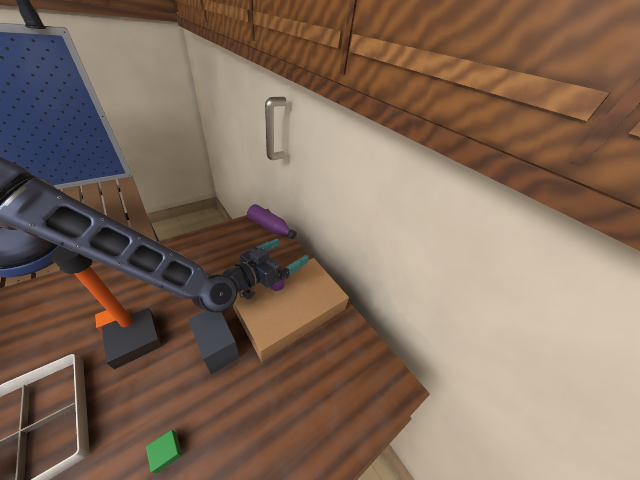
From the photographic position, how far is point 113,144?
44.65 inches

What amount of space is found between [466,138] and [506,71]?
0.094 m

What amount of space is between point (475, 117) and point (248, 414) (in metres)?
0.720

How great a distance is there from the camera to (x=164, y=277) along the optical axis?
18.48 inches

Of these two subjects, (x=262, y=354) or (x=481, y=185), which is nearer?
(x=481, y=185)

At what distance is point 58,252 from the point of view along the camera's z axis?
0.428 m

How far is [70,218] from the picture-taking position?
390mm

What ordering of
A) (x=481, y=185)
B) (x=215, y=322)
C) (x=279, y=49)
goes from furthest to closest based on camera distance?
(x=279, y=49), (x=215, y=322), (x=481, y=185)

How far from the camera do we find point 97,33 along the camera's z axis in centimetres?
139.5

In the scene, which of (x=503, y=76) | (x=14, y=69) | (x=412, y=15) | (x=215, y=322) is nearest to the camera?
(x=503, y=76)

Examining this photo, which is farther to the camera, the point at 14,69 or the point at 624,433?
the point at 14,69

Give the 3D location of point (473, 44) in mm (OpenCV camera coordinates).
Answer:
(228, -290, 364)

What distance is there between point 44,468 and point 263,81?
1234 mm

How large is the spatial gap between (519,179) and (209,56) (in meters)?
1.670

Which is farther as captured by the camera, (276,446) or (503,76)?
(276,446)

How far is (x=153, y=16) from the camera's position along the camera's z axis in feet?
4.790

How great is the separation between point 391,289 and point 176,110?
201.1cm

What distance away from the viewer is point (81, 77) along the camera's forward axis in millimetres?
954

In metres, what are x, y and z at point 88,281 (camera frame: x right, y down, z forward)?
(-0.446, 0.080, 0.473)

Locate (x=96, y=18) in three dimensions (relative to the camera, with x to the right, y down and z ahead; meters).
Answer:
(-1.239, -1.228, 1.361)

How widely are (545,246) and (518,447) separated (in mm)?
548

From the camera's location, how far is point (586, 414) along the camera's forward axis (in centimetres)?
46.8

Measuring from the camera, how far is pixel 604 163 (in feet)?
0.985
